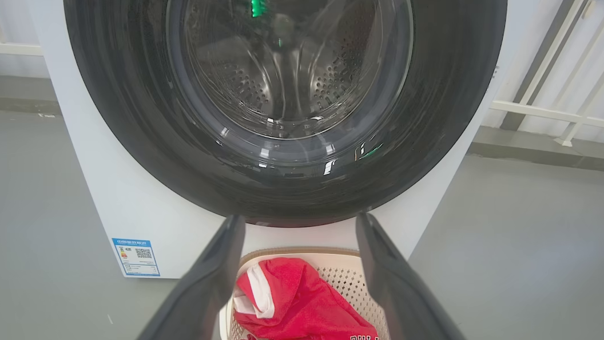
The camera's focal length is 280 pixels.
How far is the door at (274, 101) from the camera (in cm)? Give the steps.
Real size: about 49.4 cm
Edges: (93, 101), (481, 101)
Apparent size = 481 - 93 = 388 px
Distance from the camera = focal length * real size / apparent size = 280 * 49.4 / 388 = 35.6 cm
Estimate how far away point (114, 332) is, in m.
0.53
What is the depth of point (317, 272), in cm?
54.9
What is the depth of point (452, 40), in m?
0.33
